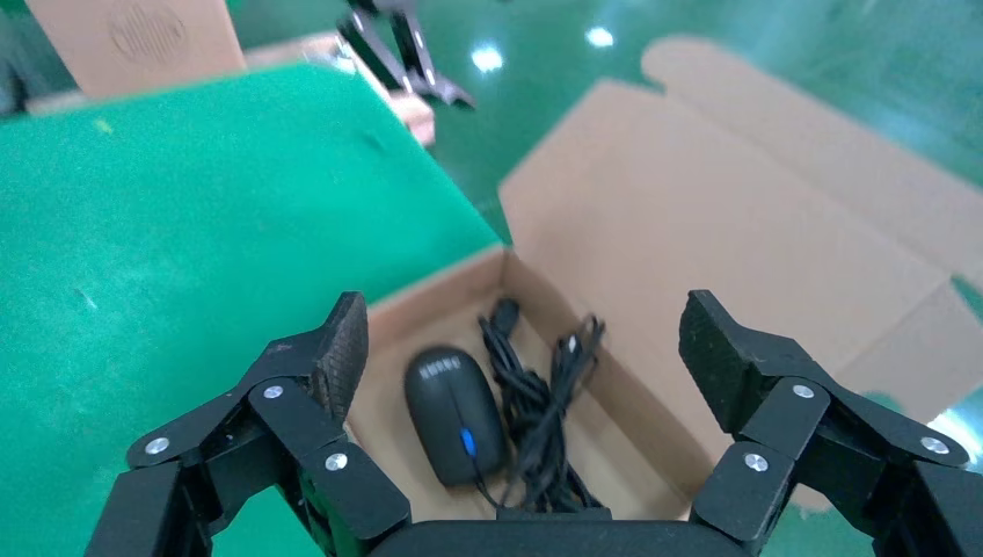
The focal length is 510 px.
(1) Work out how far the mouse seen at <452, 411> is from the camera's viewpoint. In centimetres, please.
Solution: 34.8 cm.
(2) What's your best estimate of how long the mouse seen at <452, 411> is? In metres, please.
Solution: 0.098 m.
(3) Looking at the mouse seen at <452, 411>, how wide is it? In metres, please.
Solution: 0.057 m.
